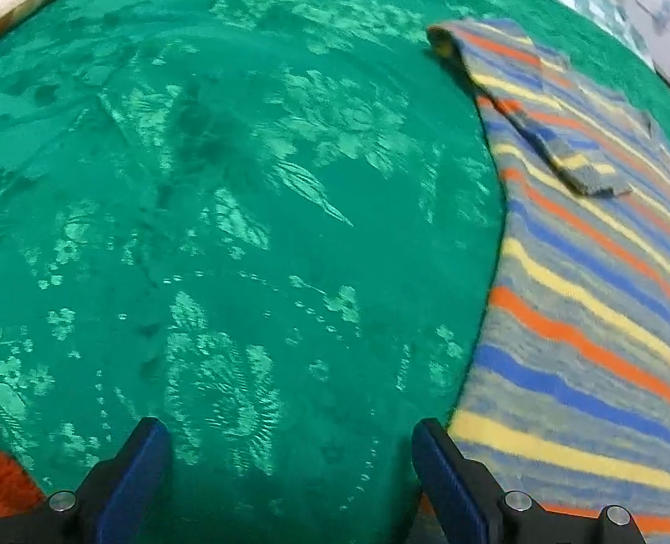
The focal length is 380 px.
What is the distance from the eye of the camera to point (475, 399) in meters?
0.13

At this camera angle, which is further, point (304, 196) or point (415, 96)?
point (415, 96)

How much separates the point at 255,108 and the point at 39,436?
186 millimetres

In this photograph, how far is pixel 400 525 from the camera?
0.11 metres

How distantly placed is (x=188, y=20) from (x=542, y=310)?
312 mm

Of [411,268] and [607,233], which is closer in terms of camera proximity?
[411,268]

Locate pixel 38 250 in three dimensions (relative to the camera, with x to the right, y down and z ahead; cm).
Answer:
(-12.5, -1.3, 12.8)

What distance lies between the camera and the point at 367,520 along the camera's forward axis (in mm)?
107

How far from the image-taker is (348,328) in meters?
0.14

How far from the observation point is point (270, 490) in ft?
0.35

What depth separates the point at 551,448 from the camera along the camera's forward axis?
12.8cm

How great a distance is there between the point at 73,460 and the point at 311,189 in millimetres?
145

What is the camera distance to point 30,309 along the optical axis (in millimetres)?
115

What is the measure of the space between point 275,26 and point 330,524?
1.017ft

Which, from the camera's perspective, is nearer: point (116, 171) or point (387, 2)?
point (116, 171)

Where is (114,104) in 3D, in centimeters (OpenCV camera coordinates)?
(-12.2, -10.2, 17.9)

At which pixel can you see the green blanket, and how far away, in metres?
(181,208), 0.151 metres

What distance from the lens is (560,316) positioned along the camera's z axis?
16.2cm
